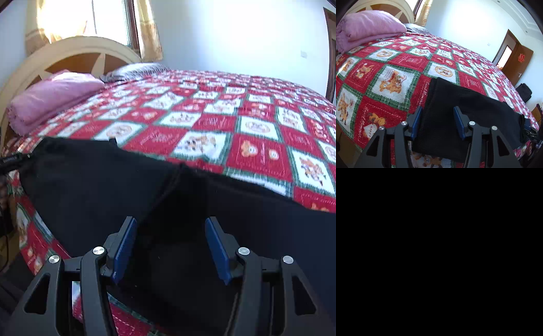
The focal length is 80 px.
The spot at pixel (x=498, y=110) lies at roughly 6 inches from the camera.
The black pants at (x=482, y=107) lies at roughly 6 inches from the camera.
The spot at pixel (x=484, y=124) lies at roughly 5 inches from the camera.
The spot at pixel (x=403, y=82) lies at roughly 5 inches from the camera.
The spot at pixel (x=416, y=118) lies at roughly 3 inches from the camera.
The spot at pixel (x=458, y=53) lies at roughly 20 inches from the camera.
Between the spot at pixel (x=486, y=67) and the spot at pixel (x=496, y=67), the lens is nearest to the spot at pixel (x=486, y=67).
